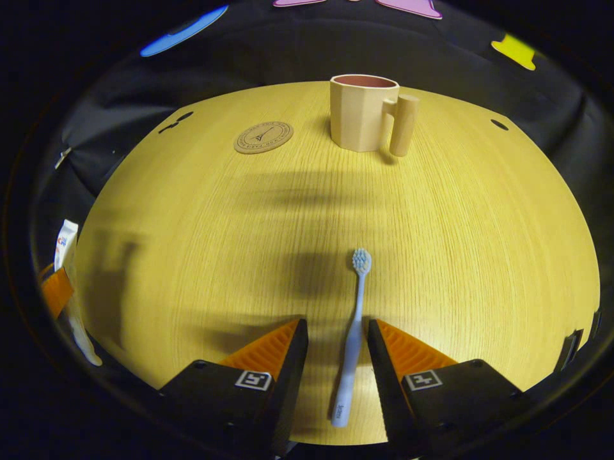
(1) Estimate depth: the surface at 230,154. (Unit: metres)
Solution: about 0.26m
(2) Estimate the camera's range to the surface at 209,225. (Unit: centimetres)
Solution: about 20cm
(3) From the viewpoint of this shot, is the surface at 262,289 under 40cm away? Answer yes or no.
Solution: yes
